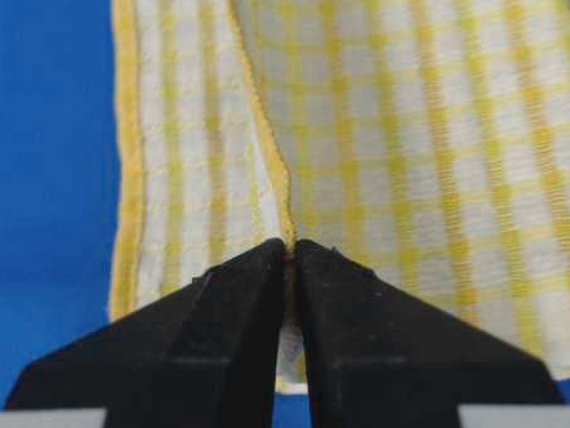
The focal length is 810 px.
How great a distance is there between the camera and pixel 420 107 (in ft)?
0.745

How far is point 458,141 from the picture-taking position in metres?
0.221

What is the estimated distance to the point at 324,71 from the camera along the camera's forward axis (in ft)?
0.776

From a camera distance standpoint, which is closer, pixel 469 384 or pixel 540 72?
pixel 469 384

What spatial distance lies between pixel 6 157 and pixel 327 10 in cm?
11.2

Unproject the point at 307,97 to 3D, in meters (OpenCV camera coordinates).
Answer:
(0.006, -0.033, 0.233)

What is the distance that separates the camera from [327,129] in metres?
0.231

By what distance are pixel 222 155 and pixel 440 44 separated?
0.231ft

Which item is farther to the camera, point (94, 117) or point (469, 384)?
point (94, 117)

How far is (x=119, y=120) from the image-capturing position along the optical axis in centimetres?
25.1

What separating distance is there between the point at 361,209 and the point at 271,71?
0.048m

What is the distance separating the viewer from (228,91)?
24.4 centimetres

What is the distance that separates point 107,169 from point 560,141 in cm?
13.3

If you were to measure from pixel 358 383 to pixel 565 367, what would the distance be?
131mm

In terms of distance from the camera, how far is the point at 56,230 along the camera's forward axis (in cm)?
25.0

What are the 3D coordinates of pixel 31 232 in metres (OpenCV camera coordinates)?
(-0.078, 0.006, 0.252)

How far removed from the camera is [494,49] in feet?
0.742

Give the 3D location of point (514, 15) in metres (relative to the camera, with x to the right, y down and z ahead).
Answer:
(0.064, -0.055, 0.226)

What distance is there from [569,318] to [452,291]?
30mm

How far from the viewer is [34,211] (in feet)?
0.833
